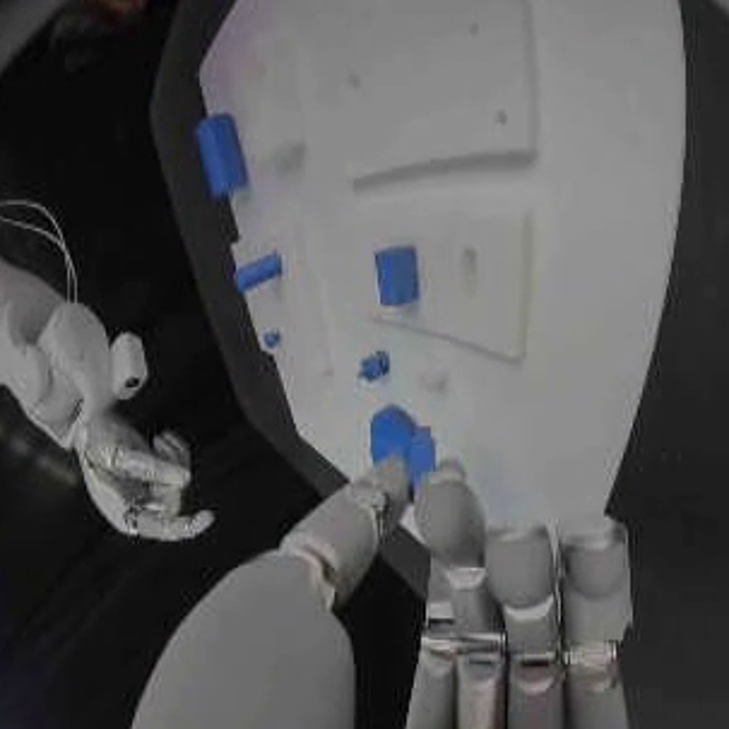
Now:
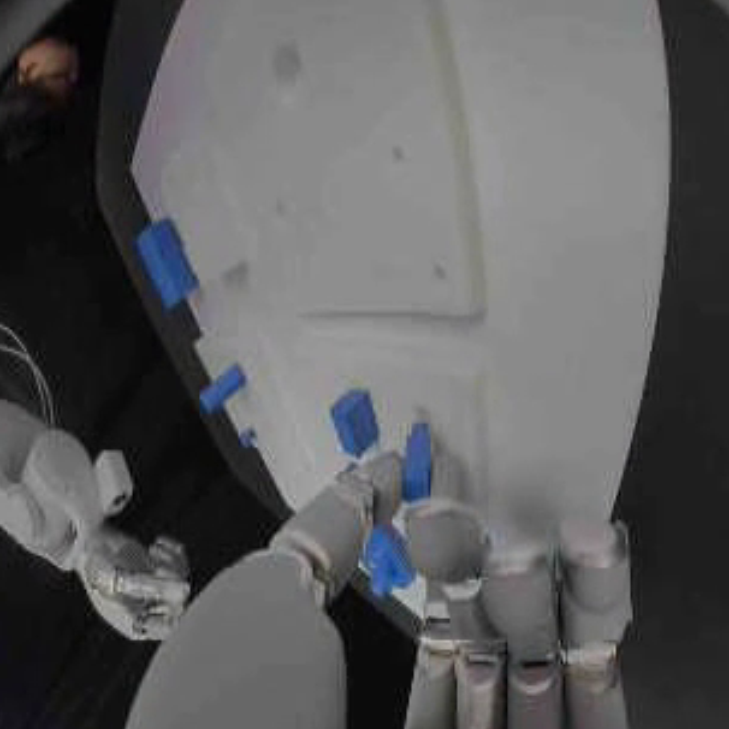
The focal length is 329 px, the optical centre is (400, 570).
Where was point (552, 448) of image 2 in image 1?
[597, 295]
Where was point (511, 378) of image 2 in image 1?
[560, 223]
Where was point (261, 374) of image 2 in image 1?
[298, 262]
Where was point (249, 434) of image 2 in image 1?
[272, 337]
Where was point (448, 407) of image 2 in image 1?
[496, 250]
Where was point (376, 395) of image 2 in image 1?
[421, 252]
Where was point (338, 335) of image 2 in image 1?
[388, 201]
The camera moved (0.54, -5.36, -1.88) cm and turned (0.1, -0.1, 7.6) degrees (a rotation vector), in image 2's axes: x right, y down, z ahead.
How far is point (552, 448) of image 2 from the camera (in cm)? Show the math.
Same point in image 1: (597, 295)
Lens distortion: too large to triangulate
Depth by eye ≈ 11.1 cm
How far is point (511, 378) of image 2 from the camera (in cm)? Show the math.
Same point in image 1: (560, 223)
Lens distortion: too large to triangulate
Depth by eye ≈ 10.4 cm
